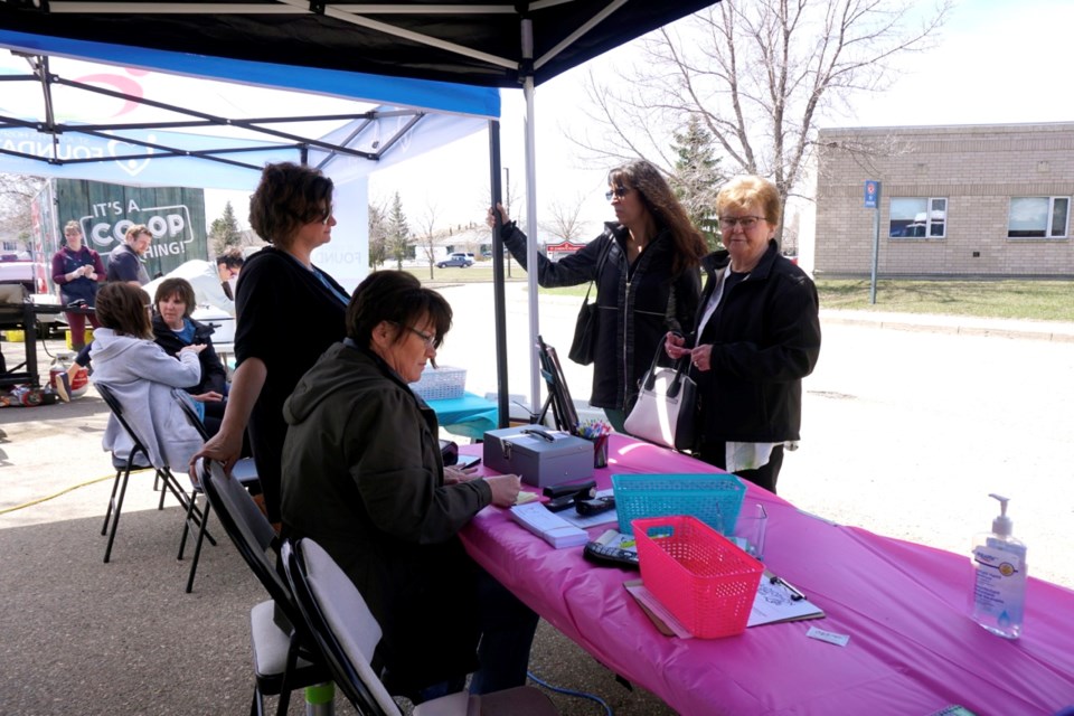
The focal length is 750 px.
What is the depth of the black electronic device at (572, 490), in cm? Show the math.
Edges: (542, 493), (595, 486)
Real size: about 14.2 cm
Apparent size = sqrt((595 - 542)^2 + (493 - 486)^2) = 53 px
Distance = focal length * real size / apparent size = 750 * 14.2 / 53 = 200.9 cm
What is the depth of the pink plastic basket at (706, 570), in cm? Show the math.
Edges: (632, 526), (752, 610)
Real size: about 24.7 cm
Apparent size = sqrt((752 - 632)^2 + (610 - 526)^2) = 146 px
Distance = focal length * real size / apparent size = 750 * 24.7 / 146 = 126.9 cm
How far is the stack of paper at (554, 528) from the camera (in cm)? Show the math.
Edges: (514, 505), (580, 546)
Real size: about 17.9 cm
Apparent size = sqrt((580 - 514)^2 + (546 - 505)^2) = 78 px
Distance = focal length * real size / apparent size = 750 * 17.9 / 78 = 172.1 cm
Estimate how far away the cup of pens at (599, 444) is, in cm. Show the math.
Edges: (595, 419), (595, 467)
Real size: about 15.0 cm
Apparent size = 467 - 419 = 48 px
Distance = focal length * real size / apparent size = 750 * 15.0 / 48 = 234.4 cm
